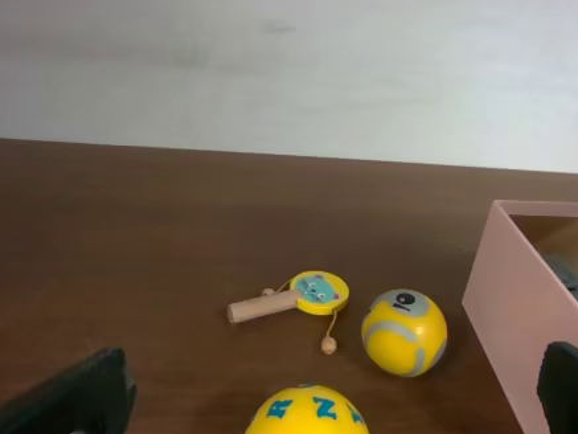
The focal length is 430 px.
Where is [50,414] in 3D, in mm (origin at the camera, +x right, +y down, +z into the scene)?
(-38, 32, 75)

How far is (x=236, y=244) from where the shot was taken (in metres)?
0.428

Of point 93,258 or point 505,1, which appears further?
point 505,1

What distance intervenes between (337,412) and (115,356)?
0.456 ft

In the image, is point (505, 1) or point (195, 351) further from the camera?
point (505, 1)

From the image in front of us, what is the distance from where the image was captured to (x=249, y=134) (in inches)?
23.89

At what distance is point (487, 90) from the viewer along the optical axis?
0.556 metres

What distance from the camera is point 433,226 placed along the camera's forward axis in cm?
46.4

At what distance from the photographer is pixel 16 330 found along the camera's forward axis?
0.331 m

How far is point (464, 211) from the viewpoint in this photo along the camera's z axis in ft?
1.625

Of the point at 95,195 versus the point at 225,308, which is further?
the point at 95,195

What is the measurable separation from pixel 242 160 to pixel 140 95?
0.155 meters

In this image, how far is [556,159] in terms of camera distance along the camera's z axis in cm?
59.9

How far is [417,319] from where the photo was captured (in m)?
0.267

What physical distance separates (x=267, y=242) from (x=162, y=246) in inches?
3.89

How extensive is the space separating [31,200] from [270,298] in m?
0.305

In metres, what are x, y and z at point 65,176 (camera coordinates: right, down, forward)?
(-0.260, -0.048, 0.536)

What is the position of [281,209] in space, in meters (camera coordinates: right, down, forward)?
(-0.007, -0.008, 0.486)

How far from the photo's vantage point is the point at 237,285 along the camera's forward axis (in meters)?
0.376

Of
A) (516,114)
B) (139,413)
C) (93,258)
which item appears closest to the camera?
(139,413)

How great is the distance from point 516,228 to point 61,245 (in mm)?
390

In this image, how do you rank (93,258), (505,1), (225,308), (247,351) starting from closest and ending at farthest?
(247,351) → (225,308) → (93,258) → (505,1)

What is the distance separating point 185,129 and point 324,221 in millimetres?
259
